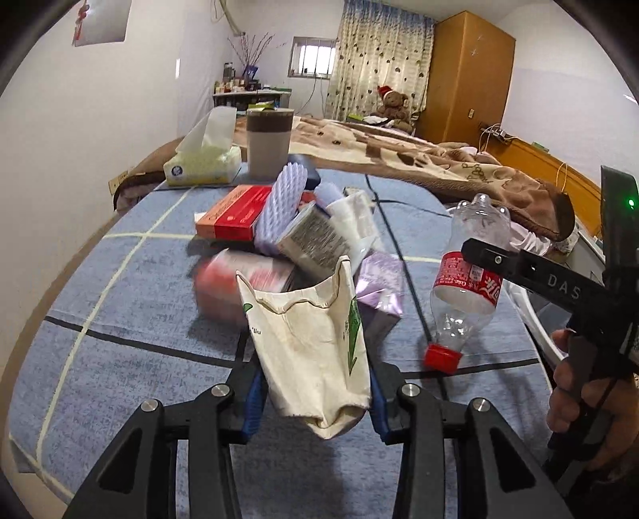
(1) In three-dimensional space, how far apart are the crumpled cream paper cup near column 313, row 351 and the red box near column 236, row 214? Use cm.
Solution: 17.4 cm
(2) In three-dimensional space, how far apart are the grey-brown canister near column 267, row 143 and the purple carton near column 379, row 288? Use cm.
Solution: 34.3 cm
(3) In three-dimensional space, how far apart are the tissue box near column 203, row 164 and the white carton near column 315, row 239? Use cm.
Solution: 31.8 cm
